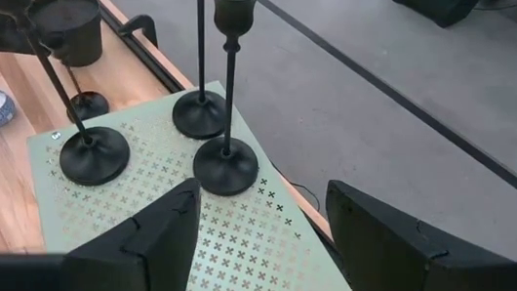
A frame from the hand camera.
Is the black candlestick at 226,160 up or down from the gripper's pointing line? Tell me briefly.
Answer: The gripper should go down.
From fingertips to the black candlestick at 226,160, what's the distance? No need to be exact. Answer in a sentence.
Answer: The distance separating the black candlestick at 226,160 from the fingertips is 0.21 meters.
